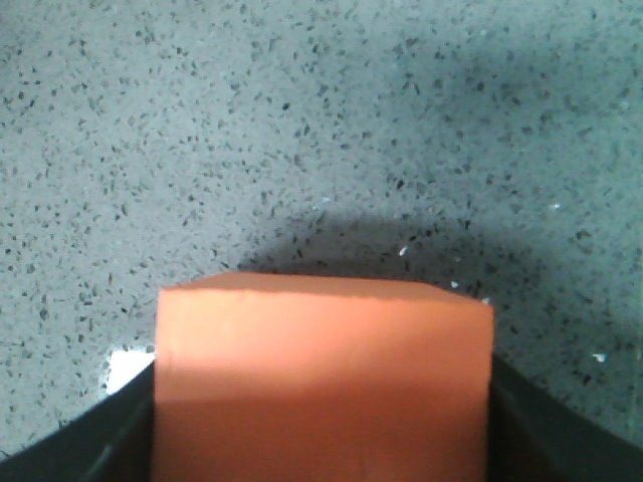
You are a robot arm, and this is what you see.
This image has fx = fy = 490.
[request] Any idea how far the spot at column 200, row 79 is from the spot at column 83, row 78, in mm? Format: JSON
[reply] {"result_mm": 38}
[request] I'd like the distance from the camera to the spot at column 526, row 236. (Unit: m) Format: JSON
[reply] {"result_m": 0.146}
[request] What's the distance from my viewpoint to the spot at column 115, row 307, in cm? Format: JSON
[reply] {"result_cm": 15.4}
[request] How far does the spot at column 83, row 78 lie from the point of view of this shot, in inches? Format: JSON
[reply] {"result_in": 6.3}
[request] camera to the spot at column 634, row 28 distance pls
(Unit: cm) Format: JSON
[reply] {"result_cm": 14.8}
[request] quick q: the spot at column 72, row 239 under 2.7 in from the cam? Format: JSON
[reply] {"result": false}
